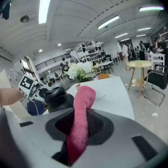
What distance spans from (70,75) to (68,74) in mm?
14

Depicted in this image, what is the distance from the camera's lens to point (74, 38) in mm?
2345

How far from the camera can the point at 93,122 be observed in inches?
2.70

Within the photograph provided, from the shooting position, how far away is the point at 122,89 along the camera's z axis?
0.345m

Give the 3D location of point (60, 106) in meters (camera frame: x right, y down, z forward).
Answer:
(-0.085, 0.081, 0.160)

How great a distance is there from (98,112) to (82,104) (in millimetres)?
39

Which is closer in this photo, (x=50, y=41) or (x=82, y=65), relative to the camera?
(x=82, y=65)

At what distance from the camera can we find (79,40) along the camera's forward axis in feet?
8.882

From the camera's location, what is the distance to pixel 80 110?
0.091m

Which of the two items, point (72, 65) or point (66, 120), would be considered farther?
point (72, 65)

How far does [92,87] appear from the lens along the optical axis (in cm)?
56.5

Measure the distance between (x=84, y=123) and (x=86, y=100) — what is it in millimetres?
46

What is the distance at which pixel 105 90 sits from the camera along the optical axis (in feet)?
1.358

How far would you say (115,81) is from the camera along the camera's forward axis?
478 millimetres

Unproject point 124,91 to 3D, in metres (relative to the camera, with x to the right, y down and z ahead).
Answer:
(0.299, 0.058, 0.316)

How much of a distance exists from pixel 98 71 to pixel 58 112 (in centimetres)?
269.3

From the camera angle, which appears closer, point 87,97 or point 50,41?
point 87,97

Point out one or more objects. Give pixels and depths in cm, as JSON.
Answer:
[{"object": "cloth", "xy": [81, 108], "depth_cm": 9.4}, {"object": "kettle", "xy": [56, 96], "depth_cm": 15.9}]
